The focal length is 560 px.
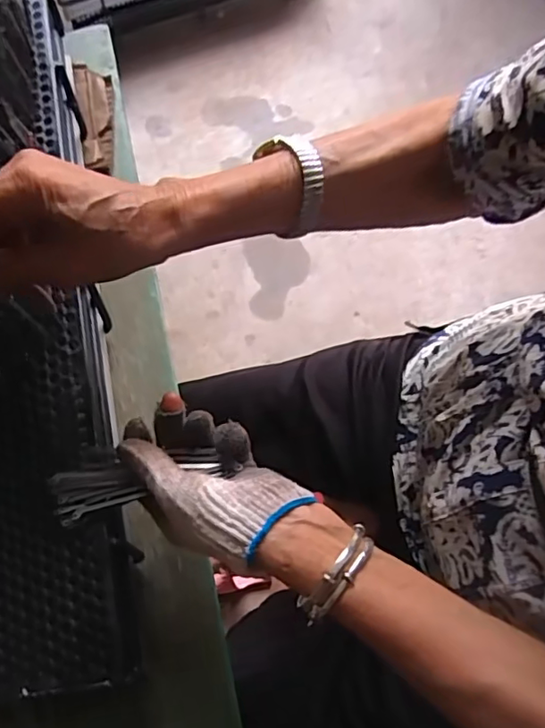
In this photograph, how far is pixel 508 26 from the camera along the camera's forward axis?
5.406ft

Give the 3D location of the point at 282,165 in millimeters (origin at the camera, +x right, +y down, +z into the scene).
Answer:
(1, -111, 391)

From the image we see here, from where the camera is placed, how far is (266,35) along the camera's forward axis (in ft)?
5.354

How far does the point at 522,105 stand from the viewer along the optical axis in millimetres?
357

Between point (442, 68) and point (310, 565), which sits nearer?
point (310, 565)

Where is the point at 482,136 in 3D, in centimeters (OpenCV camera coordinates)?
(11.9, -12.0, 38.8)

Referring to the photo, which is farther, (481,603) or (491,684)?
(481,603)

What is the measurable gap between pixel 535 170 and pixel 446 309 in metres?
0.904

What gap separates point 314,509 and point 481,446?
15.4 centimetres

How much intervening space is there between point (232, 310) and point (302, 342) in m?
0.161

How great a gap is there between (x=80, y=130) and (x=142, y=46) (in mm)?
1072

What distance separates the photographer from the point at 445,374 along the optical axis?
49.5 centimetres

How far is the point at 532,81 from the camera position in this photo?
1.143 feet

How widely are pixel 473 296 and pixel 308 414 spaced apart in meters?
0.797

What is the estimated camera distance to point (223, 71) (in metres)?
1.537

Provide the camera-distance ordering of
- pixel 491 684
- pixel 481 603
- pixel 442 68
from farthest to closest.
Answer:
pixel 442 68
pixel 481 603
pixel 491 684

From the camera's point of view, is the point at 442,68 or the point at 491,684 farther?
the point at 442,68

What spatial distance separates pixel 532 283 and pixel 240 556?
1.101 meters

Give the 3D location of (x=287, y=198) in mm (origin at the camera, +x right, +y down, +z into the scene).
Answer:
(4, -92, 392)

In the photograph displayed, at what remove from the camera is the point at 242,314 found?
122.1cm

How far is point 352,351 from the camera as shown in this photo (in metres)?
0.611

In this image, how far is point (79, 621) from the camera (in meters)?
0.327

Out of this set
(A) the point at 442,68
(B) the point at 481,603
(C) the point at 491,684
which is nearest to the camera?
(C) the point at 491,684
